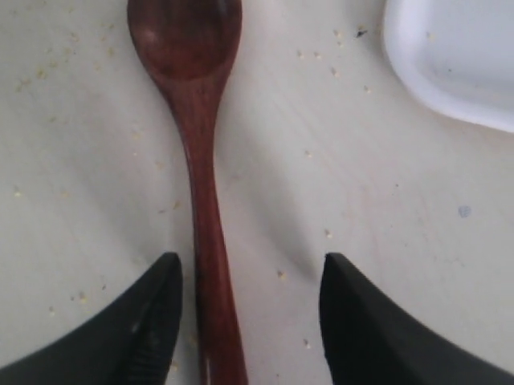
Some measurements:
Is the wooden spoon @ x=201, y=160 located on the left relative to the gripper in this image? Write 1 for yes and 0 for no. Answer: 1
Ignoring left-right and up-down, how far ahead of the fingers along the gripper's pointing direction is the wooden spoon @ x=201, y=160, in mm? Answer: It's 29mm.
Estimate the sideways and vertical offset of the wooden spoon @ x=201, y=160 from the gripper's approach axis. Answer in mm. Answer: Shift 18mm to the left and 29mm up.
